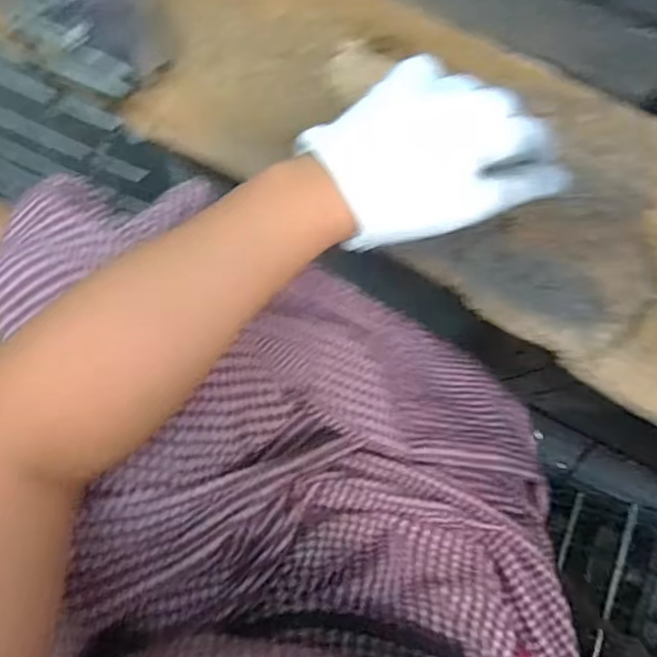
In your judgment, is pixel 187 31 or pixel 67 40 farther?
pixel 187 31

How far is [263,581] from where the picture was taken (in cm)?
42.1

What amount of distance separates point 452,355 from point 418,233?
0.347m

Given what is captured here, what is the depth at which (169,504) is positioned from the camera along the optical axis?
350 millimetres

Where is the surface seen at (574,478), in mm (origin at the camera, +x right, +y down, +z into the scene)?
(436, 265, 1213)

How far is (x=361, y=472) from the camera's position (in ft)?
1.624

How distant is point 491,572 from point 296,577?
0.521 ft

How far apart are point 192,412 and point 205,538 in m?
0.080

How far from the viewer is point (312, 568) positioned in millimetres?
447

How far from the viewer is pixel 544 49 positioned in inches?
18.91

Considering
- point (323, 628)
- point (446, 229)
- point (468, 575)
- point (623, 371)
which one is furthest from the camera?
point (468, 575)

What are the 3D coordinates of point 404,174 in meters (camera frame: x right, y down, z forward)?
(0.037, -0.082, 0.317)

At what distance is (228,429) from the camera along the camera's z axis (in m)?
0.372

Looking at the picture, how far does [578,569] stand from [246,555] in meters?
0.719

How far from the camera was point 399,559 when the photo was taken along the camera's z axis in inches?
18.93

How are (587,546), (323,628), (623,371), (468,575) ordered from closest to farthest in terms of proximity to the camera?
(323,628) < (623,371) < (468,575) < (587,546)

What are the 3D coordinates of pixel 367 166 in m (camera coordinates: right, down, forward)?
(0.018, -0.086, 0.313)

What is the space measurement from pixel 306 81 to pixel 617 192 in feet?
0.794

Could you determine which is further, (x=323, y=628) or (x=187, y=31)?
(x=187, y=31)

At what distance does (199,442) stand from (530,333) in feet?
0.775

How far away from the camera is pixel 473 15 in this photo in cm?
47.5

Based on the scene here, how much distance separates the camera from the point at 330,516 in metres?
0.472

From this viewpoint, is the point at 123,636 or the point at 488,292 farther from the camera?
the point at 488,292
